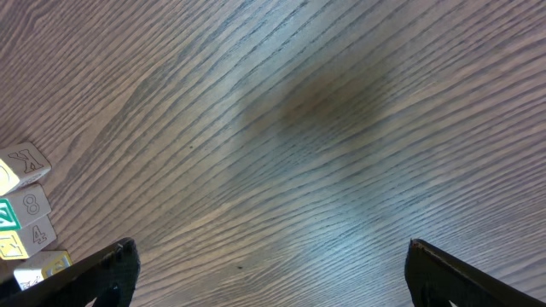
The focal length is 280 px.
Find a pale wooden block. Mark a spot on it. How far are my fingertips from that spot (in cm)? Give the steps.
Where the fingertips would meet: pixel (269, 253), depth ≈ 9.5 cm
Pale wooden block: pixel (26, 241), depth ≈ 24.8 cm
Ahead = object depth - fingertip depth = 24.8 - 9.5 = 15.3 cm
Right of the fingertips ≈ -22.1 cm
Down from the fingertips ≈ 4.6 cm
Total distance = √(ahead² + right² + down²) = √(15.3² + (-22.1)² + 4.6²) = 27.3 cm
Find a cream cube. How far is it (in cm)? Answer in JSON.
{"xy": [26, 204], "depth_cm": 24.6}
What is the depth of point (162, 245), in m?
0.264
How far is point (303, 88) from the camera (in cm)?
20.2
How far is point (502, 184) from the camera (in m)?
0.205
